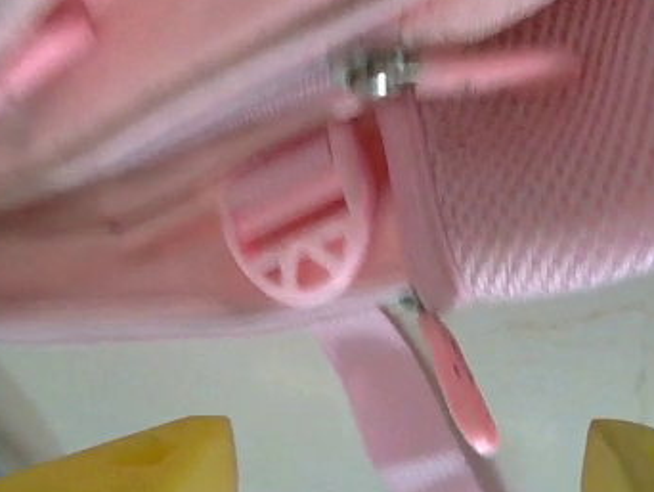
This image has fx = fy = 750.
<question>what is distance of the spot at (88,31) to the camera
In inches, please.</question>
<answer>approx. 5.9 in</answer>
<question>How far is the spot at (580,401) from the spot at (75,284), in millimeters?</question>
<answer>approx. 130 mm</answer>
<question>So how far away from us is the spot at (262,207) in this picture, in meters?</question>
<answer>approx. 0.157 m</answer>
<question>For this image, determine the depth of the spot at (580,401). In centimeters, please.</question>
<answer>approx. 19.7 cm</answer>
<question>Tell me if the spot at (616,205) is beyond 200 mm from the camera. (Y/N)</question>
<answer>N</answer>
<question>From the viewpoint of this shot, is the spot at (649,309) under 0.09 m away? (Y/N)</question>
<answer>N</answer>
